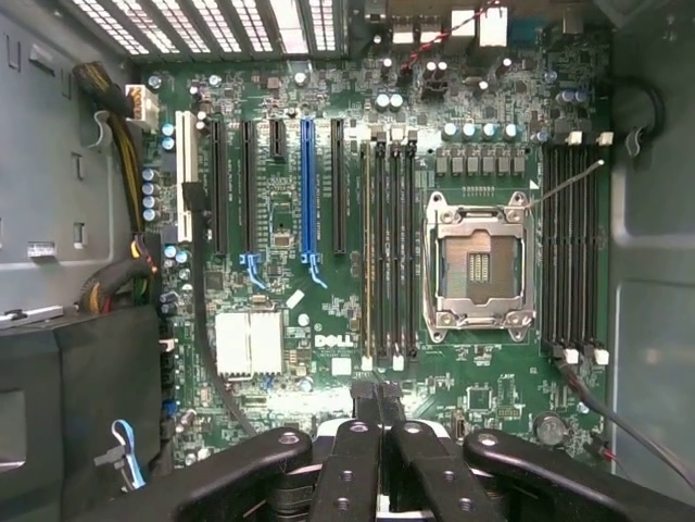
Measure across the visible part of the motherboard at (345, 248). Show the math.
True size ≈ 30.6 cm
Edges: (163, 251), (606, 245)
Size in pixels = √((606 − 163)² + (251 − 245)²) = 443 px
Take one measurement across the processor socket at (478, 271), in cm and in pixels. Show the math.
True size ≈ 8.4 cm
Edges: (478, 206), (478, 328)
Size in pixels = 328 − 206 = 122 px
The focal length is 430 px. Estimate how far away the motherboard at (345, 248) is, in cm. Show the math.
Depth = focal length × true size / size in pixels = 430 × 30.6 / 443 = 29.7 cm
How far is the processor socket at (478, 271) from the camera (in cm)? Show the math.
Depth = focal length × true size / size in pixels = 430 × 8.4 / 122 = 29.6 cm
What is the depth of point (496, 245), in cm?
29.3
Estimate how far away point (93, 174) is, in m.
0.253
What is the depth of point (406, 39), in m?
0.276
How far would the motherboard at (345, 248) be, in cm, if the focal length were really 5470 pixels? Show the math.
Depth = focal length × true size / size in pixels = 5470 × 30.6 / 443 = 377.8 cm
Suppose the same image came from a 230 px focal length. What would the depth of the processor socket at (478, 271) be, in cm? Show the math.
Depth = focal length × true size / size in pixels = 230 × 8.4 / 122 = 15.8 cm
